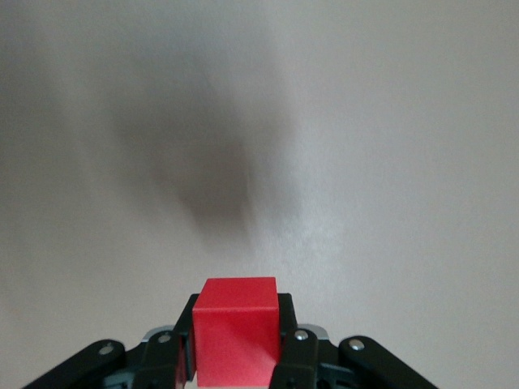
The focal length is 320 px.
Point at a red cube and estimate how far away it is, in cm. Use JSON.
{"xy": [237, 309], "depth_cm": 12.3}
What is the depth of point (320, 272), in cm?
24.5
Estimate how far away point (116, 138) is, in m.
0.226
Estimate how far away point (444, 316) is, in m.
0.253
